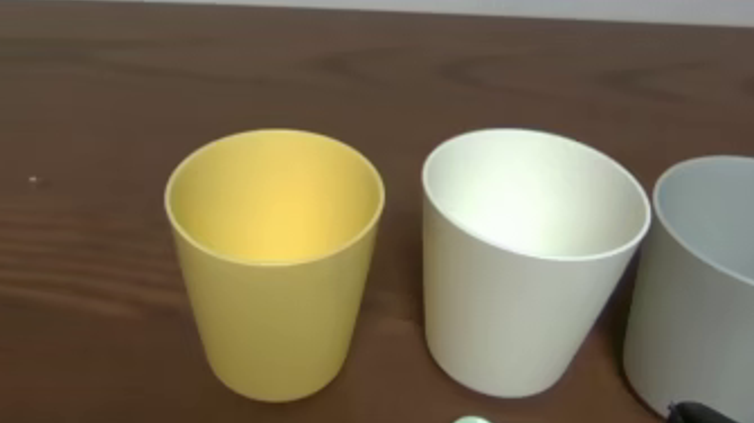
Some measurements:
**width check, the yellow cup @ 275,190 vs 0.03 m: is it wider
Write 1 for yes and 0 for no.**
1

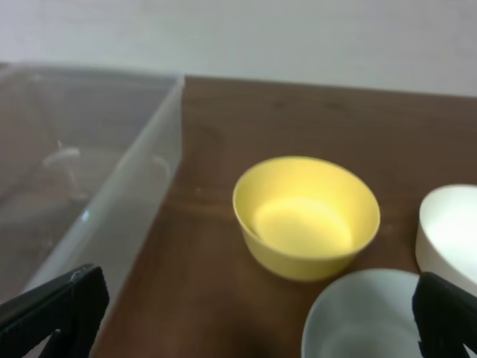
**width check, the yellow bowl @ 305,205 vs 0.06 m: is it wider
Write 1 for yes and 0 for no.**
1

